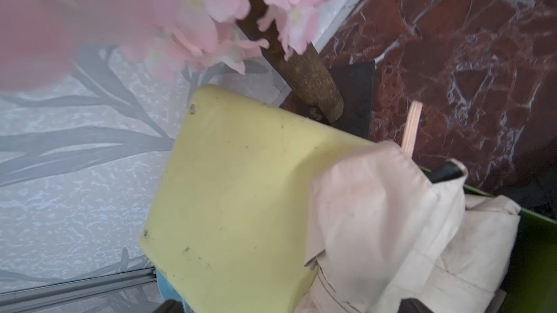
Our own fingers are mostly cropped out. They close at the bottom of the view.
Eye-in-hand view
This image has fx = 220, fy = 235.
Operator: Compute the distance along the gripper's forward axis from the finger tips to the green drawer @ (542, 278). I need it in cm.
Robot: 3.6
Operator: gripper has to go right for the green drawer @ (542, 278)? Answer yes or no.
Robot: Yes
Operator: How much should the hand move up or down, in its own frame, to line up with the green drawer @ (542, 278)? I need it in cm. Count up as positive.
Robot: -2.3
